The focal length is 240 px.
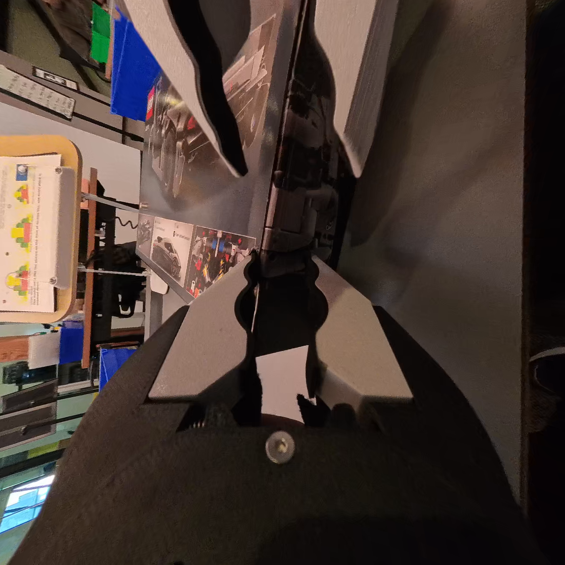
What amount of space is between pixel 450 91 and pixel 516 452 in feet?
0.574

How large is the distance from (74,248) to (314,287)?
0.504 metres

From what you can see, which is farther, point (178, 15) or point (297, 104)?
point (297, 104)

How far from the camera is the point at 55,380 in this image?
1877 mm

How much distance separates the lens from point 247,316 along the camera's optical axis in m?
0.106

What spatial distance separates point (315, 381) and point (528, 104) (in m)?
0.148

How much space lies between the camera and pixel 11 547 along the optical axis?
150.75 inches

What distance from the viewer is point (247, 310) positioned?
106 mm

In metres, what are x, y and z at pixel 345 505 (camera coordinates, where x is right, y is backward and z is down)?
(0.011, -0.042, 0.039)

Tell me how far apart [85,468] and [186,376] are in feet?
0.084

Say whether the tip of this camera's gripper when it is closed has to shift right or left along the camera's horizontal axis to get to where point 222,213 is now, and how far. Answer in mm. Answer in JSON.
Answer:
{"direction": "left", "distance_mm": 43}

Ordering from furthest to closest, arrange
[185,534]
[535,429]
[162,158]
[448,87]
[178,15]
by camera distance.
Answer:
[162,158]
[448,87]
[535,429]
[178,15]
[185,534]

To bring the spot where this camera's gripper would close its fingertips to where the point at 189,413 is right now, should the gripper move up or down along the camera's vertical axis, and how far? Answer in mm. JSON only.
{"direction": "down", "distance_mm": 48}

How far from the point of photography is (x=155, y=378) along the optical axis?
0.067 metres

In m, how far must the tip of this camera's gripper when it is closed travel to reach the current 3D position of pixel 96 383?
2.307

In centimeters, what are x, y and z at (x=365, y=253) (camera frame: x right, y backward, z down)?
(5.6, -15.8, -1.9)

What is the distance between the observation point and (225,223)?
0.166 meters

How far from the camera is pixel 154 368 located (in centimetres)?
6.9

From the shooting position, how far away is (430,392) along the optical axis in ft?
0.208

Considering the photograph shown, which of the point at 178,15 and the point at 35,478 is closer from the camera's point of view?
the point at 178,15

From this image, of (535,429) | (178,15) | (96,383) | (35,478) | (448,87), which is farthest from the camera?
(35,478)

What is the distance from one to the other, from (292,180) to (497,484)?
12.9cm

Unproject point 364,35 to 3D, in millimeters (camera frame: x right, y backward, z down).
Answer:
(21, -62, -65)

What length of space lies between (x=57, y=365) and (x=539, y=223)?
5294 millimetres

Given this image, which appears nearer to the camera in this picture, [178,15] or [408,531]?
[408,531]

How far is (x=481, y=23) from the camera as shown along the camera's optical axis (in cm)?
11.5

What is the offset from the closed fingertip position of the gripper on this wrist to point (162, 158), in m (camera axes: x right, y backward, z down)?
(-0.149, -0.144, -0.139)
